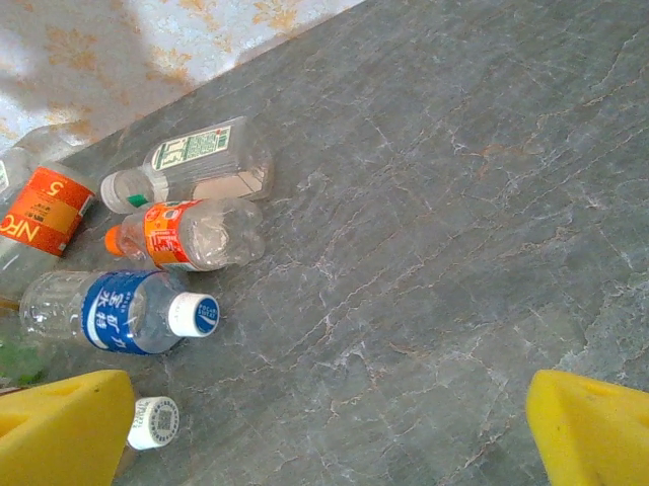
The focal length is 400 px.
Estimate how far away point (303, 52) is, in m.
0.439
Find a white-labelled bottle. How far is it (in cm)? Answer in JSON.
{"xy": [219, 161], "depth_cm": 31.5}
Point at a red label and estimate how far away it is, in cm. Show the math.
Pixel: (44, 218)
Opposite edges: (28, 245), (65, 177)
Apparent size = √((65 - 28)² + (245 - 177)²) = 77 px
Real size ≈ 7.5 cm
Depth = focal length × real size / apparent size = 400 × 7.5 / 77 = 39.0 cm
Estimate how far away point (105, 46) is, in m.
0.423
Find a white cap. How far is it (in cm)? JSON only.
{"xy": [156, 420], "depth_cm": 24.6}
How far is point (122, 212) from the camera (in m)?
0.379
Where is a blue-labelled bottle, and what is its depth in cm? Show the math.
Pixel: (136, 313)
Opposite edges: (119, 271), (119, 351)
Apparent size = 351 - 271 = 80 px
Real size ≈ 5.8 cm
Depth = focal length × real size / apparent size = 400 × 5.8 / 80 = 29.0 cm
